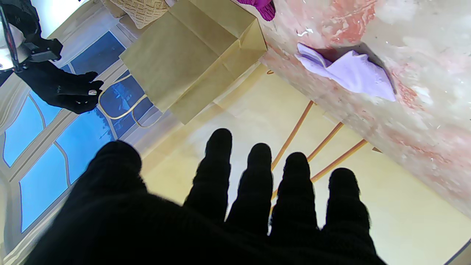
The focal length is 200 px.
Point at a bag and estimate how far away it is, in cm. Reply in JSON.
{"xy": [191, 55], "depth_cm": 42.0}
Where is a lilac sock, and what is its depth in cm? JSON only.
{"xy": [350, 75], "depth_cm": 26.2}
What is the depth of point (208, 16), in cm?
43.7
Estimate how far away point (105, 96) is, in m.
0.69
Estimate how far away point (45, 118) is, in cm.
69.4
